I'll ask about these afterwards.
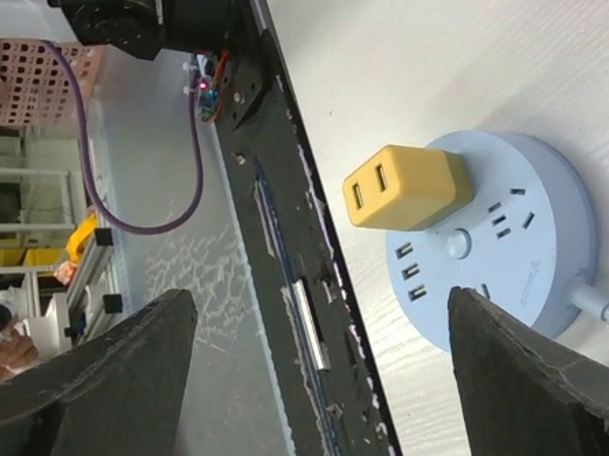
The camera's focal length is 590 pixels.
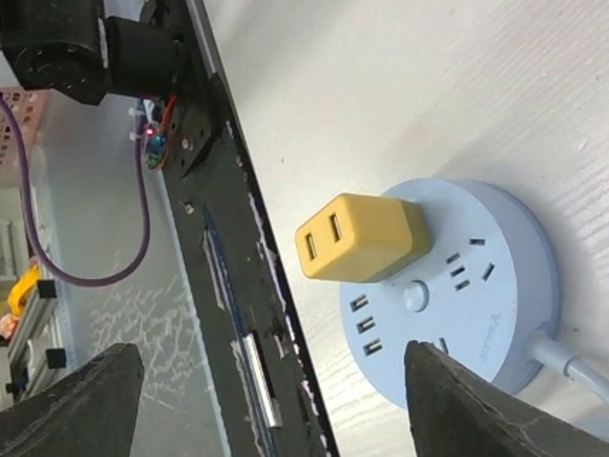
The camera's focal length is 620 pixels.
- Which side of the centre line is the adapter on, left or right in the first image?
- right
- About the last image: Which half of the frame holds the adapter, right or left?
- right
